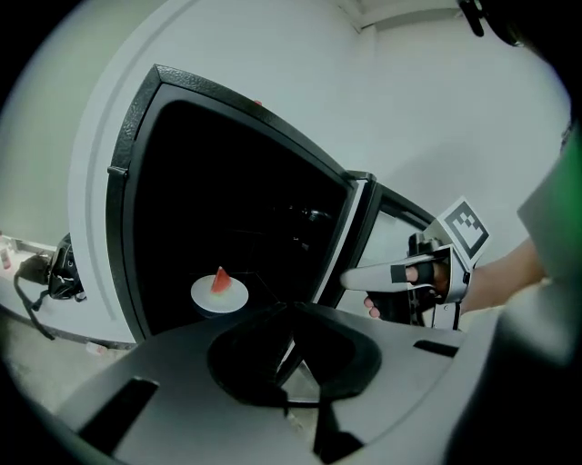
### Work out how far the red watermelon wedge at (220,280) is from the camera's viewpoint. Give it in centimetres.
34.7

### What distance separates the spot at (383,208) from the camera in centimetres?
26.5

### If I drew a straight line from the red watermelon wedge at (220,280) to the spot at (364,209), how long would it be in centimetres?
39.8

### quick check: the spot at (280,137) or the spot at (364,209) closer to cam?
spot at (280,137)

